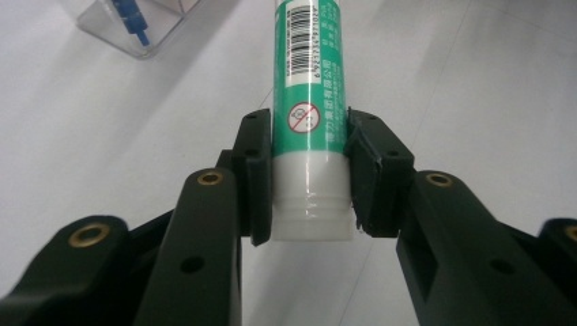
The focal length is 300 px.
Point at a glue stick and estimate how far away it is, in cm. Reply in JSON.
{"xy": [310, 182], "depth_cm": 7.7}
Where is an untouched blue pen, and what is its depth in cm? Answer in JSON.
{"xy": [135, 15], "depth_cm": 16.8}
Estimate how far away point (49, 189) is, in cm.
15.5
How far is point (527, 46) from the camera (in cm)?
21.2
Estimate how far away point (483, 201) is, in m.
0.17
